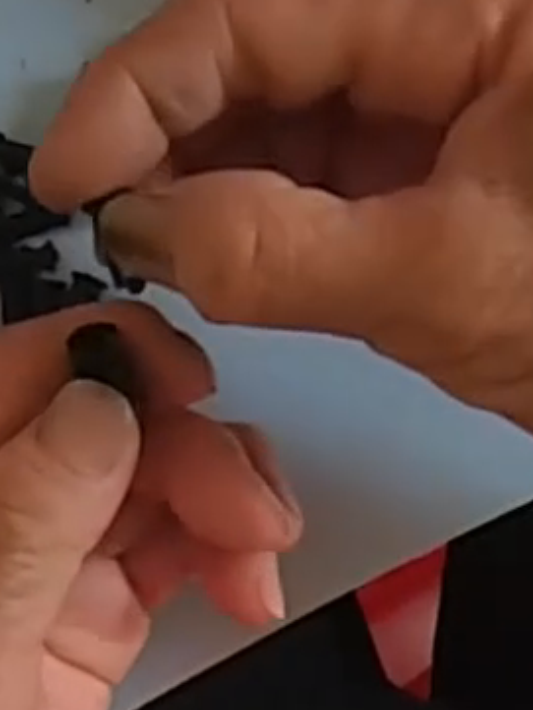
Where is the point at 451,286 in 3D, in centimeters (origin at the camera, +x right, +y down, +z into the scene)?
(2.5, -0.9, 17.3)

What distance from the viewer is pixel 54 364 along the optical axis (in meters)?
0.207

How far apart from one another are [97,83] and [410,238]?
0.175 feet

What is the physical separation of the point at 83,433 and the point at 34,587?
27 millimetres

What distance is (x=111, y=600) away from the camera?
231mm

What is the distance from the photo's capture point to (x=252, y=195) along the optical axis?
18.0 centimetres

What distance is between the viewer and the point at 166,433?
213mm

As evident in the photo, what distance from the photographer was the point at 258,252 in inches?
6.95

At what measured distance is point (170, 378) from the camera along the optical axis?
21.1cm

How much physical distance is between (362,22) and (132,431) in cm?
7.4

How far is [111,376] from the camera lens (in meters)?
0.210

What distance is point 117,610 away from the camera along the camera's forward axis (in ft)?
0.762

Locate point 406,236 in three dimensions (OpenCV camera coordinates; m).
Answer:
(0.019, -0.016, 0.175)

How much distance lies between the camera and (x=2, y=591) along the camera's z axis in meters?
0.190

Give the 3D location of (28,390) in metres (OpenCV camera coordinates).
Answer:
(-0.040, 0.006, 0.207)
